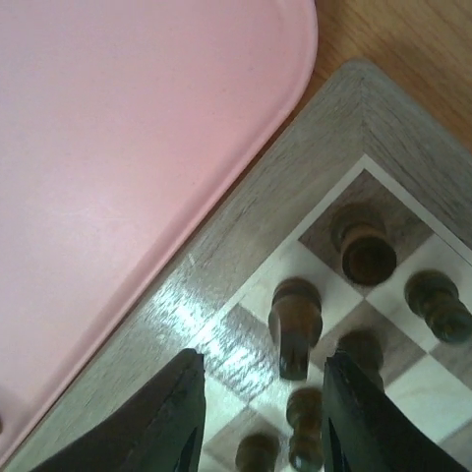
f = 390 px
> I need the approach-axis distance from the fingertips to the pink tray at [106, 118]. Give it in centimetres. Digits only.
7.7
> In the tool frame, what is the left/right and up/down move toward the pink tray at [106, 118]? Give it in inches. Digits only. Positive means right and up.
(-2.4, 1.9)
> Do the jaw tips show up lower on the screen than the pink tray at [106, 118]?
yes
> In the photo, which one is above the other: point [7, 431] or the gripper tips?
the gripper tips
